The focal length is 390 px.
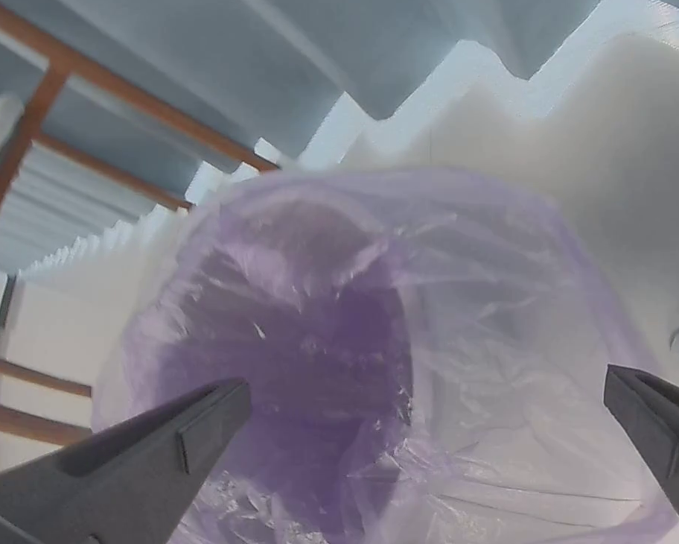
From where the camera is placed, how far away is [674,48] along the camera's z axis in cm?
27.7

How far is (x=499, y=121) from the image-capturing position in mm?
412

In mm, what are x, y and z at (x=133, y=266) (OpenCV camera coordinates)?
(-540, 0, 993)

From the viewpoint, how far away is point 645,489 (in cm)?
24.9

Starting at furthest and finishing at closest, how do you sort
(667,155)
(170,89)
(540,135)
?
1. (170,89)
2. (540,135)
3. (667,155)

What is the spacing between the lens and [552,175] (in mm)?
359

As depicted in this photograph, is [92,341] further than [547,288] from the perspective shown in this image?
Yes

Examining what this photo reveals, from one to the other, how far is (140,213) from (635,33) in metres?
1.099

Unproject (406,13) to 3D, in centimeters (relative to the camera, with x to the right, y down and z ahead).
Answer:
(7.0, -31.1, 39.8)

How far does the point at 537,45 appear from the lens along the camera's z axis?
342mm

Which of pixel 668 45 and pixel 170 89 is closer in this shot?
pixel 668 45

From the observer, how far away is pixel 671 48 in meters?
0.280

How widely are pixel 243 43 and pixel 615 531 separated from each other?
0.675 meters

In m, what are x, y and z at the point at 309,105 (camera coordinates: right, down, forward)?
(-0.055, -0.258, 0.580)

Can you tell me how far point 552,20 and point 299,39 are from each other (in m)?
0.295

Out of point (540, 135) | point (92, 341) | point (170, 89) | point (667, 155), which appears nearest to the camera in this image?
point (667, 155)

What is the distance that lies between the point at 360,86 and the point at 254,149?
0.217 meters

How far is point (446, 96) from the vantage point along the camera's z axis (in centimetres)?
46.6

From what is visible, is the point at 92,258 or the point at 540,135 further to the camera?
the point at 92,258

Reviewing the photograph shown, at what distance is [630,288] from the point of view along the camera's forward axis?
28.8 cm

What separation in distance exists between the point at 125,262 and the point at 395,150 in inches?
34.02

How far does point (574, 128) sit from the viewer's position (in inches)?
13.82

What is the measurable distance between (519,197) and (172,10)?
472 millimetres
